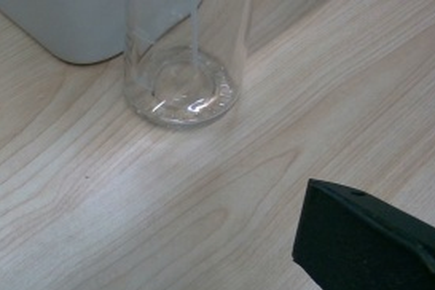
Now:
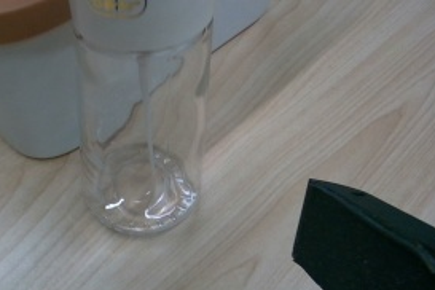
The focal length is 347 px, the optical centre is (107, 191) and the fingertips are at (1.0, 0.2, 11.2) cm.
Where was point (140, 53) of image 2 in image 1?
out of view
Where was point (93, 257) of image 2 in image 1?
[133, 147]
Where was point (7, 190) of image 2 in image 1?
[49, 92]
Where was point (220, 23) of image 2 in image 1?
out of view
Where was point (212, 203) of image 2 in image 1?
[254, 100]
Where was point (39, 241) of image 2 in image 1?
[80, 134]
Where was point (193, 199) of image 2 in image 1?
[234, 97]
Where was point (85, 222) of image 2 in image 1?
[125, 117]
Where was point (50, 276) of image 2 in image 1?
[91, 163]
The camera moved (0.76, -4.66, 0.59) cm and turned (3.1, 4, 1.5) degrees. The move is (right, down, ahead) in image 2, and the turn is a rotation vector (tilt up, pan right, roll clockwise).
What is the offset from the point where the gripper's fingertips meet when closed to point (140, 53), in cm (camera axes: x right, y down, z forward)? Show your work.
Match in image 1: out of view, so can't triangulate
Depth by eye: about 12.7 cm
Right of the camera = (x - centre x) * depth / focal length = (140 - 107) * 12.7 / 347 = 1.2 cm
Down from the camera = (y - centre y) * depth / focal length = (53 - 191) * 12.7 / 347 = -5.1 cm
From the fingertips = (right, down, depth) - fingertips = (1.2, -5.1, 12.7) - (1.0, 0.2, 11.2) = (0.2, -5.3, 1.5) cm
Is that point where the fingertips would close? no
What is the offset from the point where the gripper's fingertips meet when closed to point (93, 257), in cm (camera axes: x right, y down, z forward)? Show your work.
Match in image 1: (133, 147)
Lens distortion: small
Corrected for the turn = (133, 147) rotated by (-3.1, -4, -1.5) degrees = (108, 166)
Parallax in y = 166 - 257 = -91 px
Pixels from centre = 166 - 191 = -25 px
Depth = (focal length * move down - pixels from centre * move ahead) / parallax = (347 * (-4.66) - (-25) * 0.59) / (-91) = (-1617.02 - (-14.75)) / (-91) = -1602.27 / (-91) = 17.6 cm
Right of the camera = (x - centre x) * depth / focal length = (93 - 107) * 17.6 / 347 = -0.7 cm
Down from the camera = (y - centre y) * depth / focal length = (257 - 191) * 17.6 / 347 = 3.3 cm
From the fingertips = (right, down, depth) - fingertips = (-0.7, 3.3, 17.6) - (1.0, 0.2, 11.2) = (-1.7, 3.1, 6.4) cm
Is that point where the fingertips would close? no
